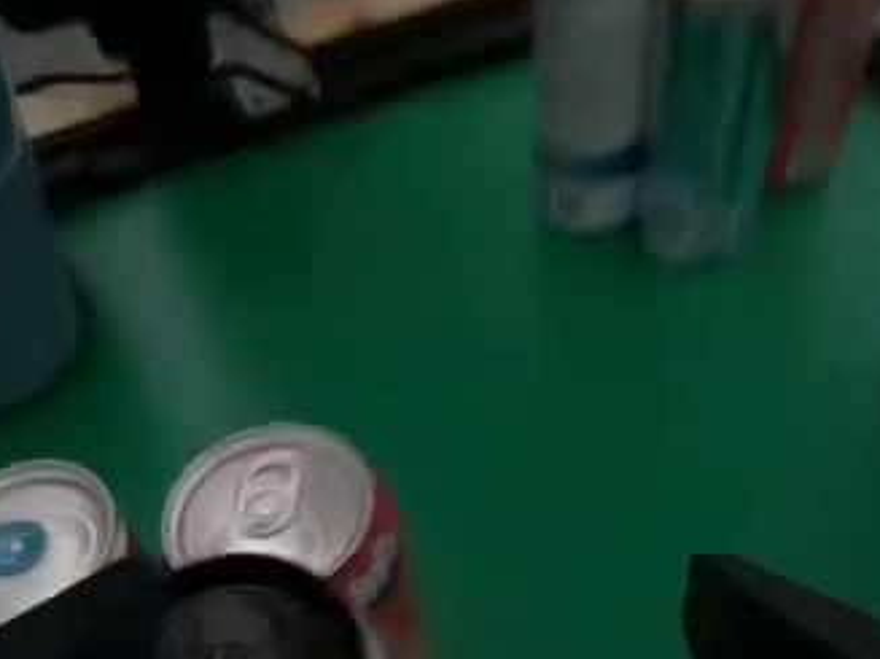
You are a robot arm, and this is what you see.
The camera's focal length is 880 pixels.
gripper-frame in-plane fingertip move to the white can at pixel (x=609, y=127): right by 4.7 in and up by 2.0 in
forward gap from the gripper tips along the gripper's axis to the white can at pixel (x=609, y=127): 13.0 in
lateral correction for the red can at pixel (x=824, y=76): right
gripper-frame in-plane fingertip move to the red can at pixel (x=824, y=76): right by 8.5 in and up by 2.8 in
